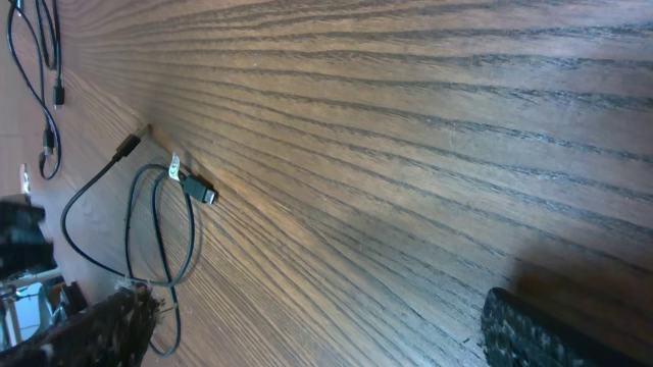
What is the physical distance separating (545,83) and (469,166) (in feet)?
0.101

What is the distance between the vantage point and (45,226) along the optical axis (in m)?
0.714

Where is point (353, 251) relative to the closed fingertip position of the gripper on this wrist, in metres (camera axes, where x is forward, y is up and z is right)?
(0.048, 0.005, 0.013)

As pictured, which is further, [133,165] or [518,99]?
[133,165]

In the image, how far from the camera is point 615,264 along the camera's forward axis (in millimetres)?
85

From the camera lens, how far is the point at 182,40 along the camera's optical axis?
21.8 cm

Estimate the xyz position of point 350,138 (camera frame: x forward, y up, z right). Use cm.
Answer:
(13.6, 1.8, 1.1)

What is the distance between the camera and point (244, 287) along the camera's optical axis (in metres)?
0.204

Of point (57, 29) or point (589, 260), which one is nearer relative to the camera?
point (589, 260)

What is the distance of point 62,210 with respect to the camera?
0.560 m

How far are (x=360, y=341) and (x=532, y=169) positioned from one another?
100mm

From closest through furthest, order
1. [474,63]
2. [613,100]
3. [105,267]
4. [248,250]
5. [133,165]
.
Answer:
[613,100]
[474,63]
[248,250]
[133,165]
[105,267]

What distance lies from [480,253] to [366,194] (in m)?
0.047

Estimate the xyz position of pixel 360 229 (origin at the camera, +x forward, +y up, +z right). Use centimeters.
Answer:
(13.8, -2.0, 1.6)

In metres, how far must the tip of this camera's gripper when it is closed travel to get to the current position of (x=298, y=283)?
0.078

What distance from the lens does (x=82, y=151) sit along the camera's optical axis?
423 mm

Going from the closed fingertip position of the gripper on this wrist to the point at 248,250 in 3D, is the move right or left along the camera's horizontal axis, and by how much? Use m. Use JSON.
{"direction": "left", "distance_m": 0.044}

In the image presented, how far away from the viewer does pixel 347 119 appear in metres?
0.136

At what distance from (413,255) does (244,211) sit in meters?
0.107

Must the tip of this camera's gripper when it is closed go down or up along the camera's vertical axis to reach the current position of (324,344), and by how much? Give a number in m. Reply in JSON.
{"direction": "down", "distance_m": 0.045}

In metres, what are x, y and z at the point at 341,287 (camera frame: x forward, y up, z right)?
(0.150, -0.048, 0.008)

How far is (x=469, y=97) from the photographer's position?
0.338 ft

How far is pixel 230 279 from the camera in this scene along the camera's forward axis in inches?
8.44

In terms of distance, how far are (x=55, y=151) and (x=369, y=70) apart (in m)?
0.614

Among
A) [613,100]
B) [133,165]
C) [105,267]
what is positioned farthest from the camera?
[105,267]

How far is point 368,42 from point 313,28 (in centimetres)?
3.0

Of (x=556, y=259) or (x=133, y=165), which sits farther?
(x=133, y=165)
